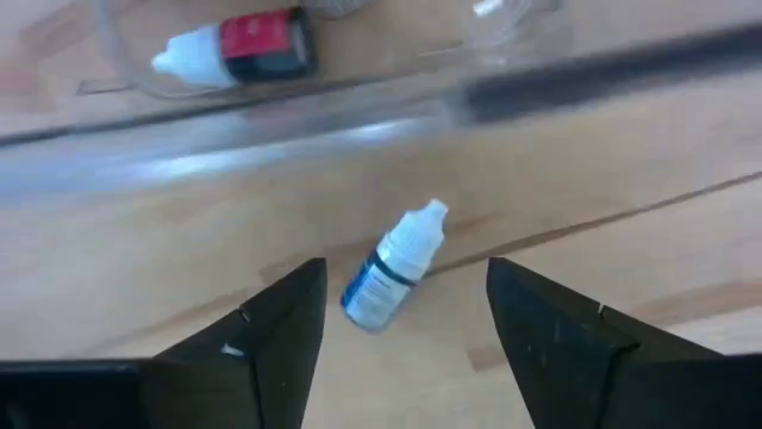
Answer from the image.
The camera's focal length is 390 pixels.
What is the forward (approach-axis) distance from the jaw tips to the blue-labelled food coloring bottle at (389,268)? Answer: 1.7 cm
